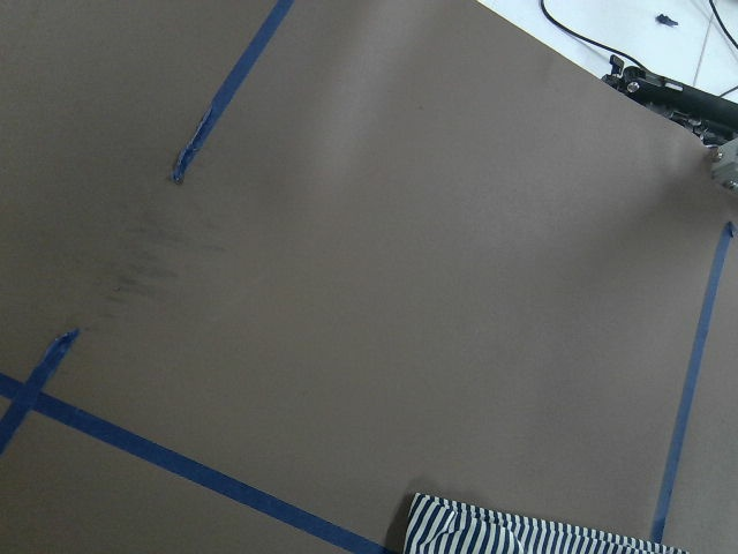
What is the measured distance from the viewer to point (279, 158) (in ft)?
1.169

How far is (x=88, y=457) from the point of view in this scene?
0.287 m

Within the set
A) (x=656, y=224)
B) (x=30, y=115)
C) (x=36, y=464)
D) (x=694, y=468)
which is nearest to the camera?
(x=36, y=464)

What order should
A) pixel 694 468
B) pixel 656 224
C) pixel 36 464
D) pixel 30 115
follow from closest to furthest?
pixel 36 464 → pixel 30 115 → pixel 694 468 → pixel 656 224

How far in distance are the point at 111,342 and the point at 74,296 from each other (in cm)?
3.3

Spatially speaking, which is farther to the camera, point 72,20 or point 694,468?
point 694,468

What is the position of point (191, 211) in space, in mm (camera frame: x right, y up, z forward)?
(-110, 42, 332)

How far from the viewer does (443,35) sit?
41.6 centimetres

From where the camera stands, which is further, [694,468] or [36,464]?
[694,468]

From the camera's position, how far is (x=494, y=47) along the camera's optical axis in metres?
0.427

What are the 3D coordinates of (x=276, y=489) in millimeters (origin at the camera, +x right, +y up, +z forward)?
(-54, -121, 310)

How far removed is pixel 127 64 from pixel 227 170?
93 millimetres

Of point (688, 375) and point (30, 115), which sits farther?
point (688, 375)

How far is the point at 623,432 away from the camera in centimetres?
38.0

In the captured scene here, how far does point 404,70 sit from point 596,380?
26.6 centimetres

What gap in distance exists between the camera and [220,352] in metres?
0.319

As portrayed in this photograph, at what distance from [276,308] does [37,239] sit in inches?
5.52

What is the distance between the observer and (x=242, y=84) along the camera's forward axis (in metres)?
0.361

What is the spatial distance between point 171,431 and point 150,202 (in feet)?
0.447

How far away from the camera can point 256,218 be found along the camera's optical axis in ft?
1.125

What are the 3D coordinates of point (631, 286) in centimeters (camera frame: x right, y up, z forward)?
(20.1, -0.5, 41.2)

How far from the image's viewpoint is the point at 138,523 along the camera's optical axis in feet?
0.941

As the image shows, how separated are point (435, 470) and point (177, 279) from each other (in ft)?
0.649
